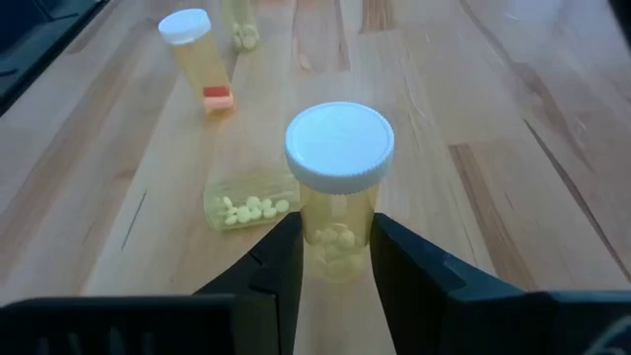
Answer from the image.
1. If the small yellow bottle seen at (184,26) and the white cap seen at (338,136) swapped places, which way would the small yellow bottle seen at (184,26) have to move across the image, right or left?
right
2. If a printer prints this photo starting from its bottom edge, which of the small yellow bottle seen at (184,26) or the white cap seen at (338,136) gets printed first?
the white cap
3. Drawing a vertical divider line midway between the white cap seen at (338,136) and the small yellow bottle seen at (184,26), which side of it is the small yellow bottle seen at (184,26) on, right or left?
left
